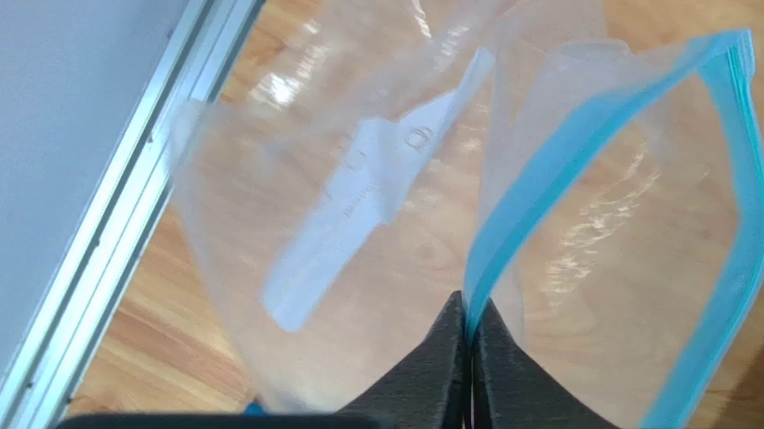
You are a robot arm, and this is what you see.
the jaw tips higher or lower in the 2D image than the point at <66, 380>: higher
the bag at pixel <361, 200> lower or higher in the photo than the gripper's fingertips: higher
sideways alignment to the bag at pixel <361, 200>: left: 6 cm
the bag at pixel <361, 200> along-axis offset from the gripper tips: 14 cm
